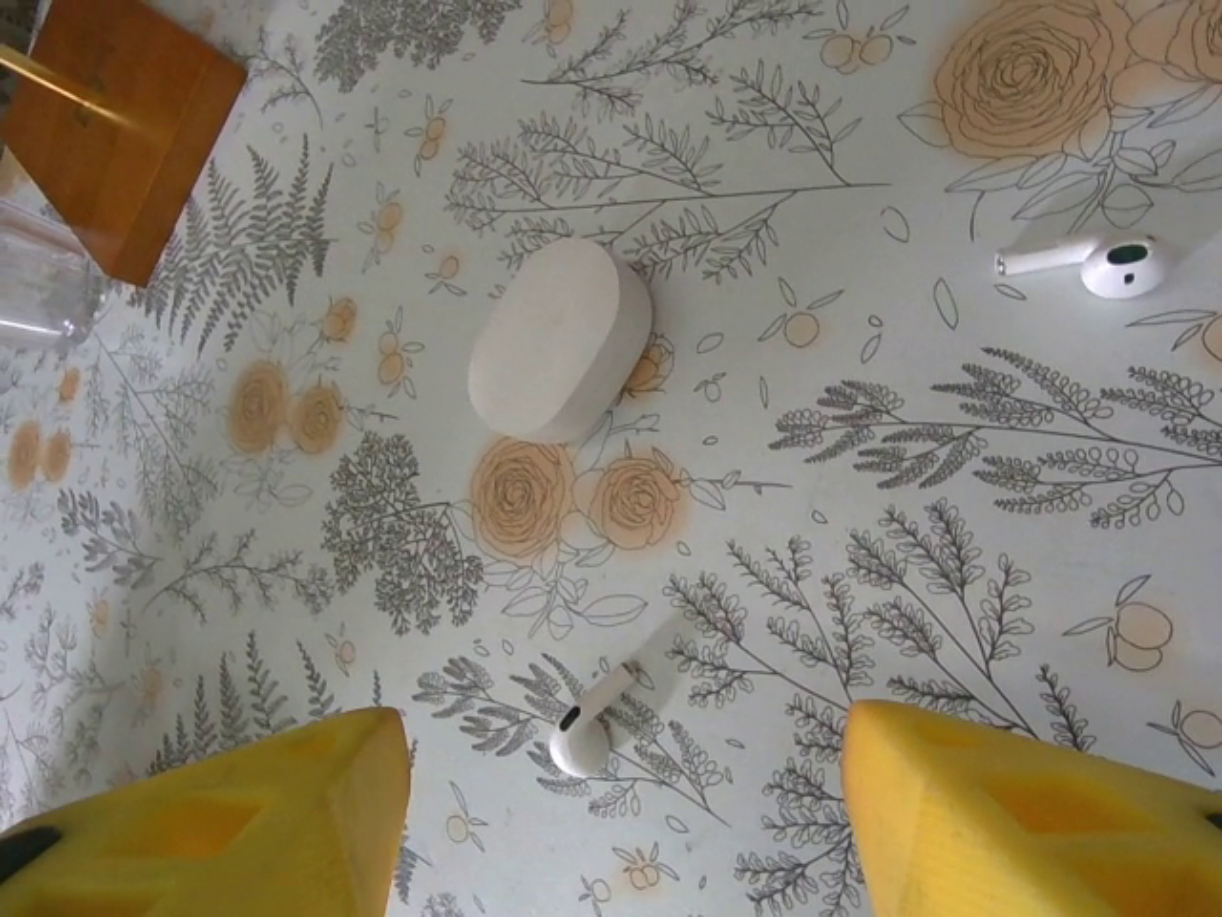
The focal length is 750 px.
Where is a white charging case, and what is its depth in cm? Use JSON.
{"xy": [562, 342], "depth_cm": 20.1}
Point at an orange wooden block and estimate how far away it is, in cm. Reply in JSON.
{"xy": [121, 172], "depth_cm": 37.2}
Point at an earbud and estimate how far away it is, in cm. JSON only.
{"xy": [1121, 266], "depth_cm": 14.6}
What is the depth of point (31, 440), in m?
0.418
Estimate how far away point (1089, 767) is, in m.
0.072
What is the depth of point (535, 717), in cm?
21.8
